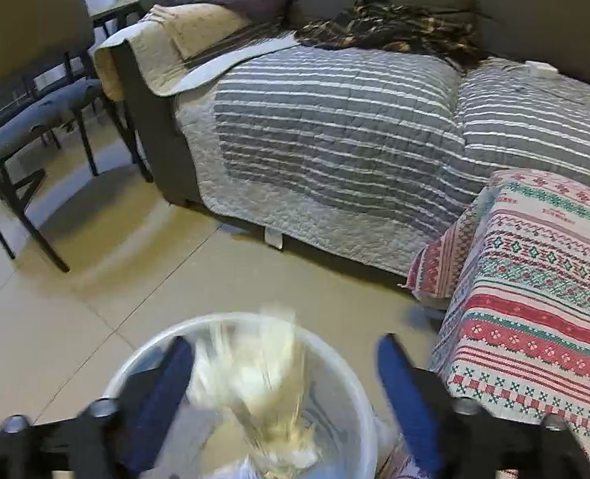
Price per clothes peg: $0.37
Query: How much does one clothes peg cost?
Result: One clothes peg costs $0.37.
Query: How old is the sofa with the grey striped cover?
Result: Can't tell from the photo.
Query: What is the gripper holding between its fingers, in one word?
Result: Nothing
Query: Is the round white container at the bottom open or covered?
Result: Open.
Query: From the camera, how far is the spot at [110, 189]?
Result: 1082 millimeters.
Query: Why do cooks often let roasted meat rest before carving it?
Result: Resting helps the meat hold on to its juices when it is cut.
